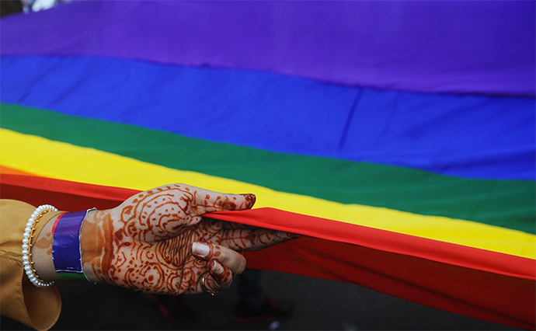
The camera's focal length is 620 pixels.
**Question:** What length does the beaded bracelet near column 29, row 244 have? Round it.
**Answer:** 7 cm

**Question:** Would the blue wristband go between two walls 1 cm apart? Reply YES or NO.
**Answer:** NO

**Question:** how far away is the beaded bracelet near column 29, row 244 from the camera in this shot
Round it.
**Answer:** 51 cm

